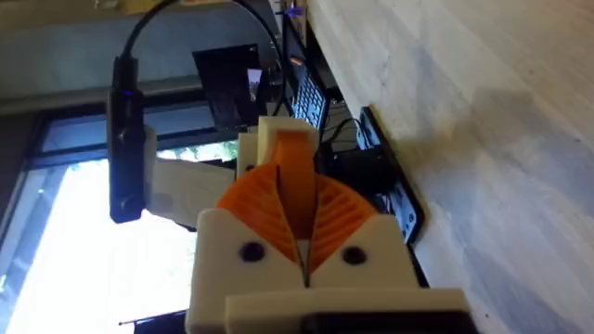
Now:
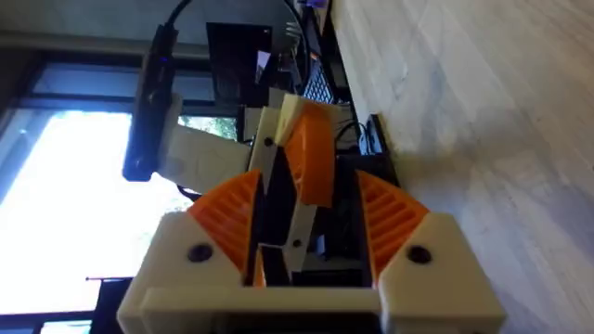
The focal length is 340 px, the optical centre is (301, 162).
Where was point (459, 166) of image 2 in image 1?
[460, 141]
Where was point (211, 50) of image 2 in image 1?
[202, 78]
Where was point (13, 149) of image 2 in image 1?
[32, 211]
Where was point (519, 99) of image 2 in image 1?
[506, 56]
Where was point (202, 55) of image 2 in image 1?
[196, 85]
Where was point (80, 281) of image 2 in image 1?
[113, 326]
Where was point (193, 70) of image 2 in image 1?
[190, 101]
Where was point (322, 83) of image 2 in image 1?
[311, 87]
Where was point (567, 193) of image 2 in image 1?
[580, 146]
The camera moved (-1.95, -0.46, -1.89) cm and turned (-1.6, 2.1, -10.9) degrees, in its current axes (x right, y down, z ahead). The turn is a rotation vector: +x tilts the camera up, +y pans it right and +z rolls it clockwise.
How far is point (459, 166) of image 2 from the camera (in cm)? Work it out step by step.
Match in image 1: (460, 141)
Lens distortion: small
Without the rotation = (460, 141) rotated by (1.6, -2.1, 10.9) degrees = (447, 161)
Parallax in x = 447 − 459 = -12 px
Pixels from centre = 447 − 301 = 146 px
Depth = (focal length × move right − pixels from centre × move ahead) ÷ parallax = (340 × (-1.95) − 146 × (-1.89)) ÷ (-12) = (-663 − (-275.94)) ÷ (-12) = -387.06 ÷ (-12) = 32.3 cm
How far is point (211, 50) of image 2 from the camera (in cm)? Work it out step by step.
Match in image 1: (202, 78)
Lens distortion: small
Without the rotation = (202, 78) rotated by (1.6, -2.1, 10.9) degrees = (207, 48)
Parallax in x = 207 − 211 = -4 px, too small to triangulate
Depth ≈ 189.9 cm
